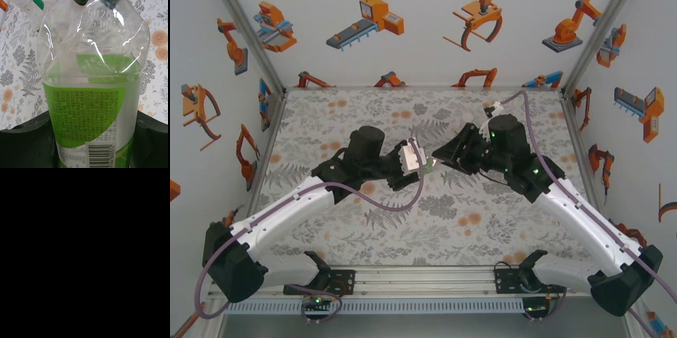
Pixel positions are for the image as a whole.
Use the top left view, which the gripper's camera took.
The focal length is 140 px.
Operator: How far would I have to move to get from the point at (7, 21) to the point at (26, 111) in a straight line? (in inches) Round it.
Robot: ~14 inches.
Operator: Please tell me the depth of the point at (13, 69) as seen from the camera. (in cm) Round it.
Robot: ~48 centimeters.
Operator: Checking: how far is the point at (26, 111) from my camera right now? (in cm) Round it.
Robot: ~43 centimeters.
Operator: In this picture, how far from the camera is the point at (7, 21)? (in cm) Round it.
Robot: ~54 centimeters.
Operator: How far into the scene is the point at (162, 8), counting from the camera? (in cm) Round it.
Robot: ~33 centimeters.
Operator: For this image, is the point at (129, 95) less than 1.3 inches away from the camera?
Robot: No.
